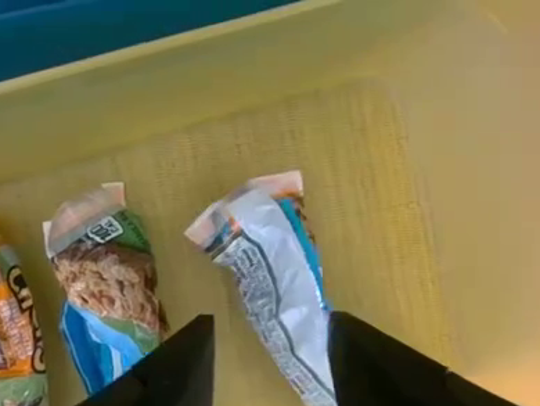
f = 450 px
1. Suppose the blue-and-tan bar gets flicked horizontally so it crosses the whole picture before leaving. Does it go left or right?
right
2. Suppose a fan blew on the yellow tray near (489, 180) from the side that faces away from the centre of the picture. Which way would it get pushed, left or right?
left
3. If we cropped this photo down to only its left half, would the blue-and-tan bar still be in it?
yes
